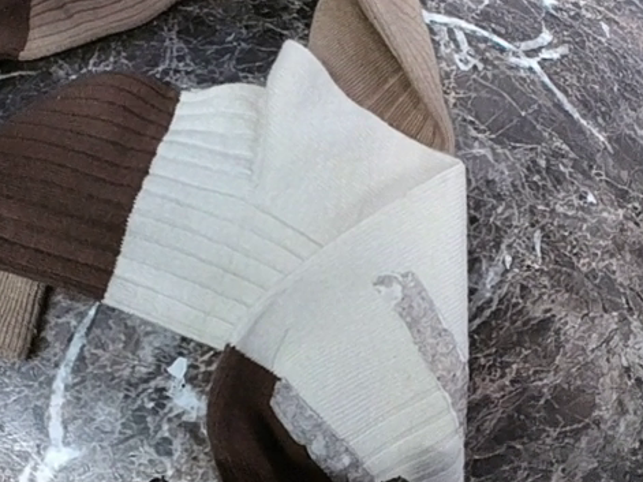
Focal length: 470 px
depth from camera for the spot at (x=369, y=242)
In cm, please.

The spot at (x=369, y=242) sits about 11.1cm away.

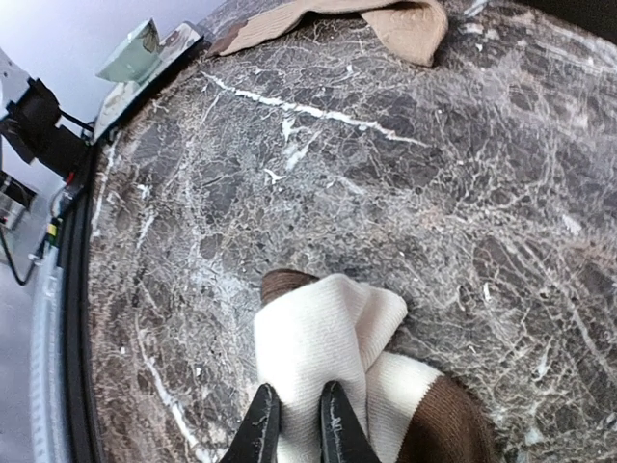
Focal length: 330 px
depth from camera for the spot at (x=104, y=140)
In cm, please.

The spot at (x=104, y=140) sits about 41.2cm away.

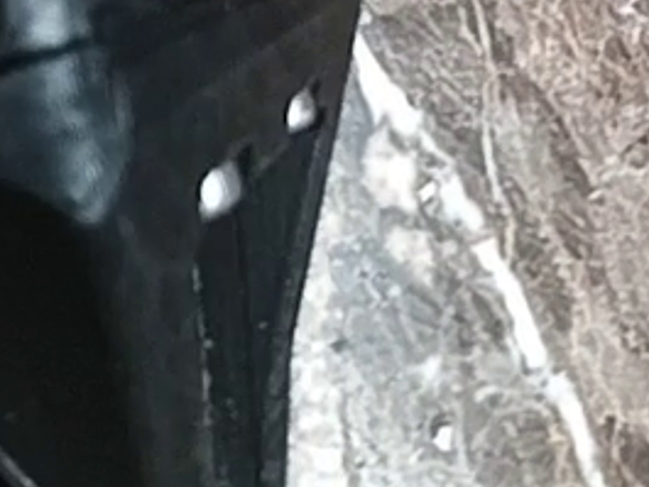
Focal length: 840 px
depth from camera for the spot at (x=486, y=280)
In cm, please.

The spot at (x=486, y=280) sits about 14.5cm away.

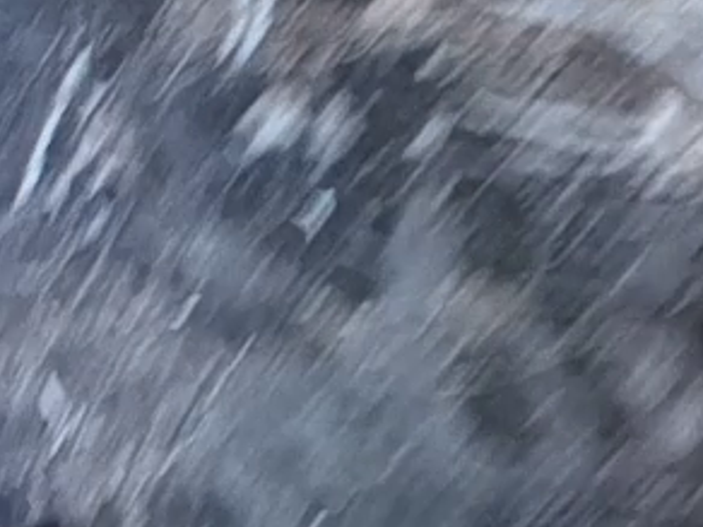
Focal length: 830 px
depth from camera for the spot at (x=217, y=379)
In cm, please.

The spot at (x=217, y=379) sits about 15.7cm away.

